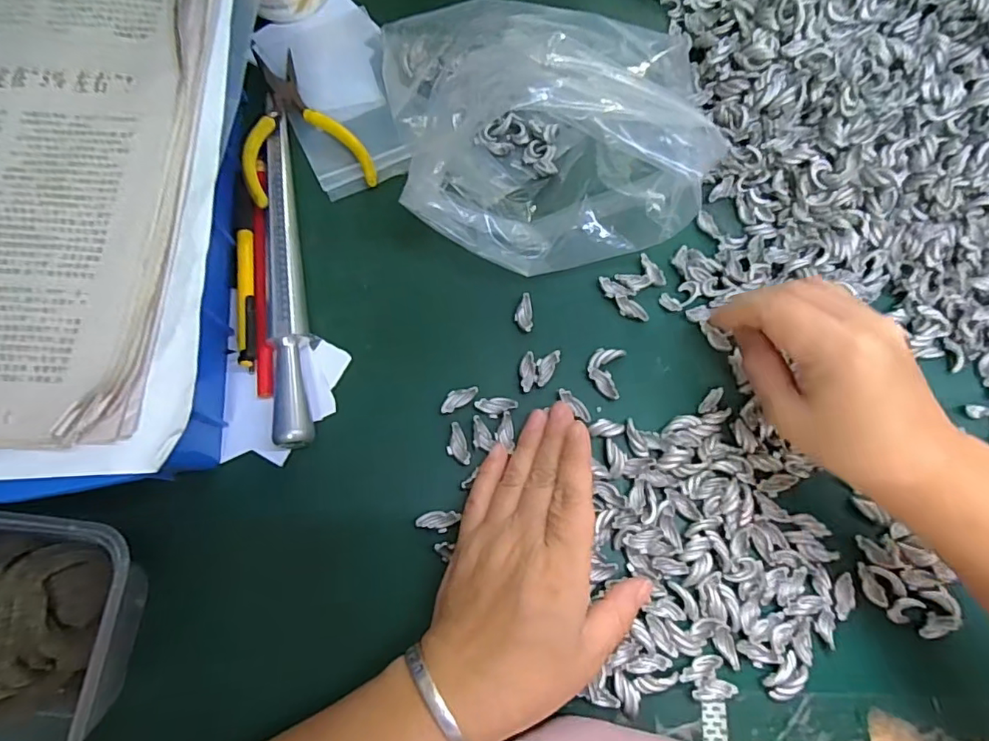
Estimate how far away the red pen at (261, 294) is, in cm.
33.3
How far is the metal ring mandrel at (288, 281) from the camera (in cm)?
33.2
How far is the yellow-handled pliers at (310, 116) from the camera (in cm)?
35.6
